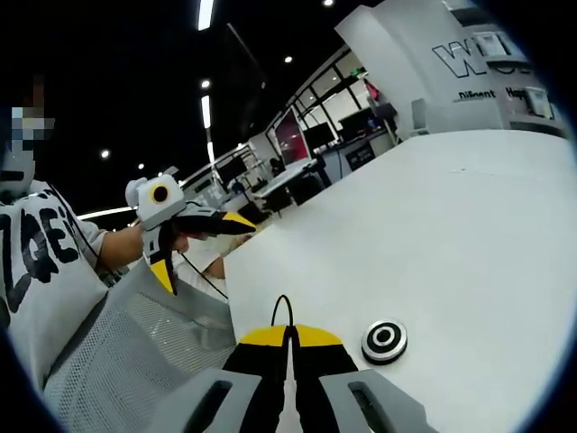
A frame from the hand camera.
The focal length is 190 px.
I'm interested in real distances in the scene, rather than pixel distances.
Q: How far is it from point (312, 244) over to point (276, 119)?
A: Roughly 497.8 centimeters in a straight line.
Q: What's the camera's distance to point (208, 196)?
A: About 441.9 centimeters from the camera.
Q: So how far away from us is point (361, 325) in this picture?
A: Roughly 17.7 centimeters from the viewpoint.
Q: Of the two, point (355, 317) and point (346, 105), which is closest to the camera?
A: Point (355, 317) is closer.
